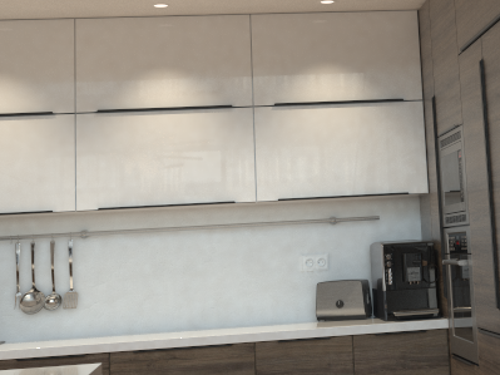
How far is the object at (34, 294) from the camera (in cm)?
552.1
